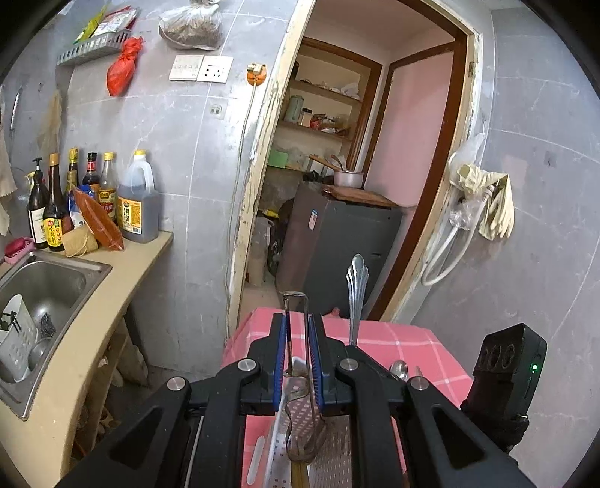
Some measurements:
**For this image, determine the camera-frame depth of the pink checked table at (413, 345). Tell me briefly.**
It's roughly 43.6 cm from the lens.

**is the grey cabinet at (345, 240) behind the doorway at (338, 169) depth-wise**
no

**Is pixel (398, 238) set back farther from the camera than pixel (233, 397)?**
yes

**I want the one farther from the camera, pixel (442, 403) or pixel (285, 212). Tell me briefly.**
The more distant is pixel (285, 212).

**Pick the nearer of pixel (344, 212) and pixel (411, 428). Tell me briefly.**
The nearer one is pixel (411, 428).

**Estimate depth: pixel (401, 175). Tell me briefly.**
Looks like 126.8 cm.

